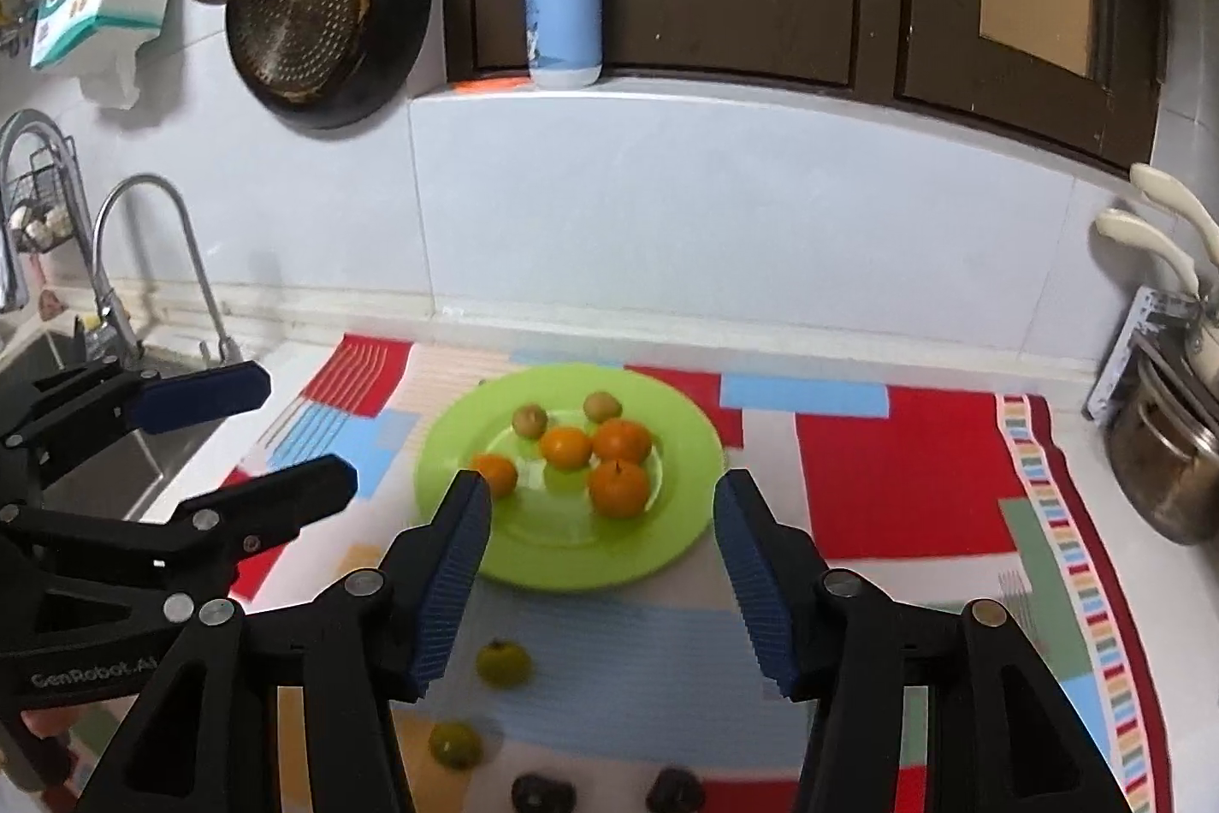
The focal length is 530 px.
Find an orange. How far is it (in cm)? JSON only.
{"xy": [620, 490], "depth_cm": 32.2}
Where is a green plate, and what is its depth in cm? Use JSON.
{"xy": [549, 541], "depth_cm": 31.9}
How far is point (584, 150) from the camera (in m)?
0.39
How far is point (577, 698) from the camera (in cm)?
23.3
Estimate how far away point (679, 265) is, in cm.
43.0
